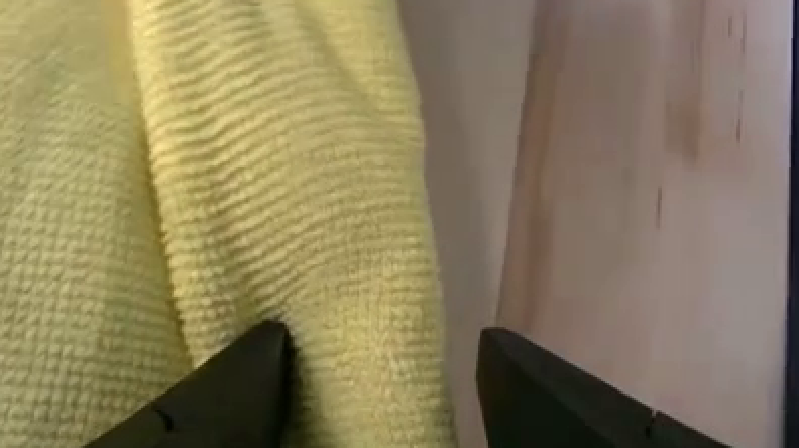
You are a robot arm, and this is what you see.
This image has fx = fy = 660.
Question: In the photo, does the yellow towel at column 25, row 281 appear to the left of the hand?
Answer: Yes

